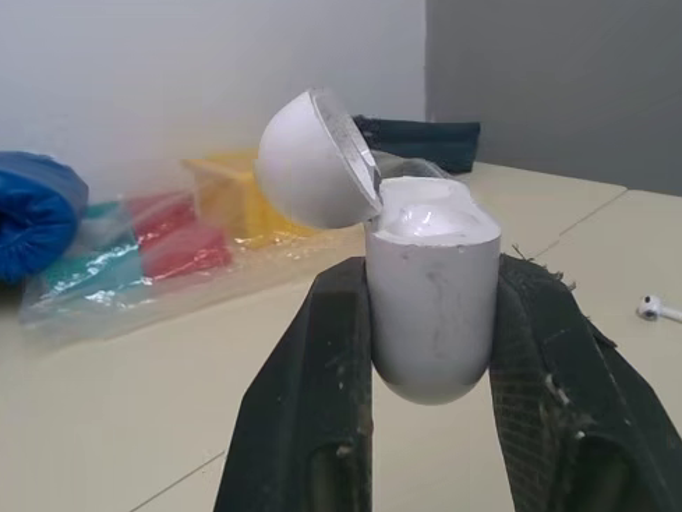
1. Need the camera-distance difference: the surface at x=647, y=328 minus the small white plastic earbud case at x=430, y=311. Measure in inches.
11
2. Need the camera-distance difference: the surface at x=95, y=225 minus the surface at x=334, y=296. Measure in inches.
16
3. Need the camera-distance difference: the surface at x=124, y=315 minus the surface at x=555, y=369. Measure in inches.
14
4. how far away is the surface at x=410, y=385 from the camera in this shot
Measure in inches.
3
5. So how far is the domed lid at x=304, y=158 from the small white plastic earbud case at x=430, y=311? Measure in inches.
1
